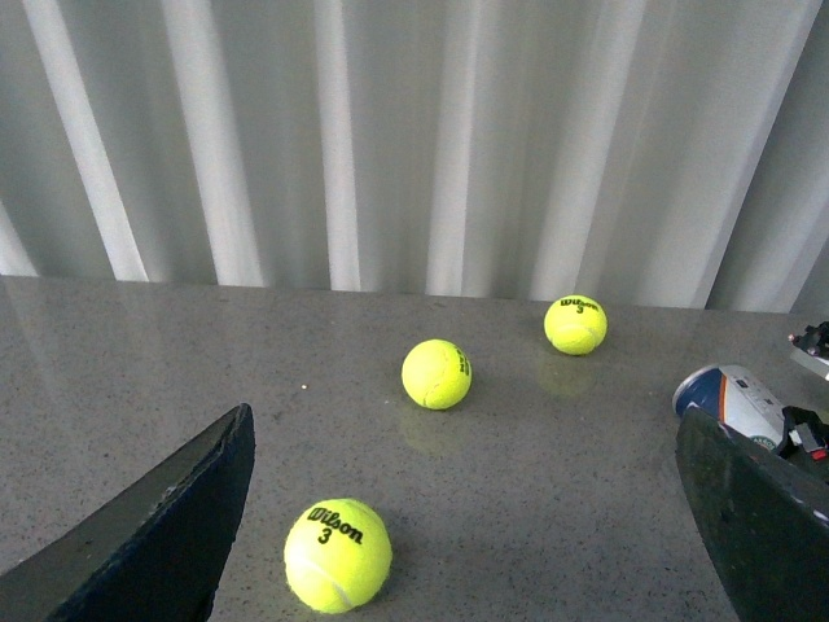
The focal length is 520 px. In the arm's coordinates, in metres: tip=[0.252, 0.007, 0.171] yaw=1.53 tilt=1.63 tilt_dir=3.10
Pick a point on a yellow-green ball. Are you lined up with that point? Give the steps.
Yellow-green ball: at (435, 372)
Where the gripper would land, going straight down: below the picture
Error right in the picture ≈ 0.019 m
Error up in the picture ≈ 0.326 m
Picture right, in the arm's axes = (cos(yaw), sin(yaw)) = (cos(1.53), sin(1.53)) = (0.041, 0.999)
Picture up, in the arm's axes = (-sin(yaw), cos(yaw)) = (-0.999, 0.041)
Move = error right × picture right + error up × picture up = 0.019 × (0.041, 0.999) + 0.326 × (-0.999, 0.041) = (-0.325, 0.032) m
Goal = tip + move = (0.252, 0.007) + (-0.325, 0.032) = (-0.073, 0.039) m
Length of the move = √((-0.325)² + 0.032²) = 0.327 m
Lined up (within 0.02 m)? 0.327 ≥ 0.02, so no
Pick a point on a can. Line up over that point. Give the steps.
Can: at (727, 391)
Where the gripper would land, going straight down: below the picture
Error right in the picture ≈ 0.252 m
Error up in the picture ≈ 0.261 m
Picture right, in the arm's axes = (cos(yaw), sin(yaw)) = (cos(1.53), sin(1.53)) = (0.041, 0.999)
Picture up, in the arm's axes = (-sin(yaw), cos(yaw)) = (-0.999, 0.041)
Move = error right × picture right + error up × picture up = 0.252 × (0.041, 0.999) + 0.261 × (-0.999, 0.041) = (-0.250, 0.262) m
Goal = tip + move = (0.252, 0.007) + (-0.250, 0.262) = (0.002, 0.269) m
Length of the move = √((-0.250)² + 0.262²) = 0.362 m
Lined up before moving (within 0.02 m)? 0.362 ≥ 0.02, so no
